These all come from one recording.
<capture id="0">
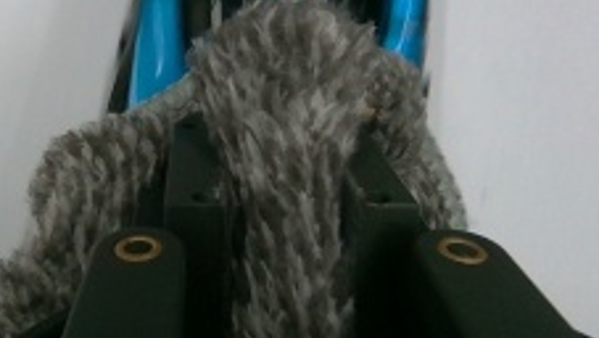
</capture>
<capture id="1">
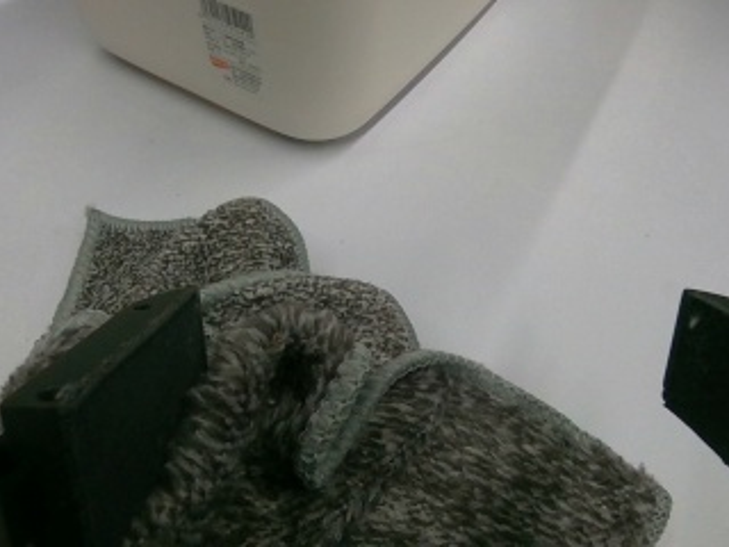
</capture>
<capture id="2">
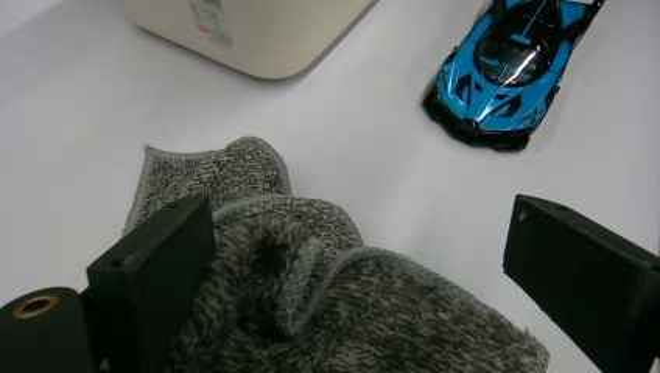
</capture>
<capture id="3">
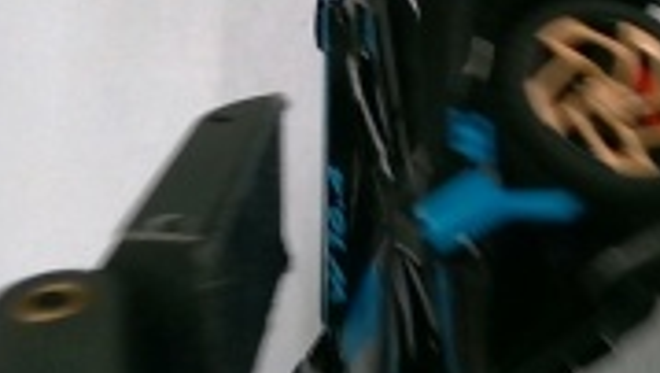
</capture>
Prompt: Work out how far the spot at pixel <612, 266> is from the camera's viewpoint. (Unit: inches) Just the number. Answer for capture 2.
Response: 2.6

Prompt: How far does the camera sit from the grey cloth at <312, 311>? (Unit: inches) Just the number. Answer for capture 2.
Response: 5.1

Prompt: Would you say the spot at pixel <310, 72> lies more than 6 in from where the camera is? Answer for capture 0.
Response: no

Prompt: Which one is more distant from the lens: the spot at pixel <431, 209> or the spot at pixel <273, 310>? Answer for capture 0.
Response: spot at pixel <431, 209>

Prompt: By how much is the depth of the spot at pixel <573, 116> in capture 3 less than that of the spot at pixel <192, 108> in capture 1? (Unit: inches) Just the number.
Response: 7.3

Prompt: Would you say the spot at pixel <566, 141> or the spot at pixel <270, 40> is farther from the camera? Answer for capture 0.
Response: spot at pixel <566, 141>

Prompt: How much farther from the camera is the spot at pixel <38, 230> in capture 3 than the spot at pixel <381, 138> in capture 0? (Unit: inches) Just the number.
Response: 2.1

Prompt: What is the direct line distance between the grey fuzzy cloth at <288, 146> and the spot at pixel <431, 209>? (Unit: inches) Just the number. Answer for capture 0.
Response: 1.2

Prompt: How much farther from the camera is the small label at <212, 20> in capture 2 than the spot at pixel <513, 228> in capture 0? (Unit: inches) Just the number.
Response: 1.3

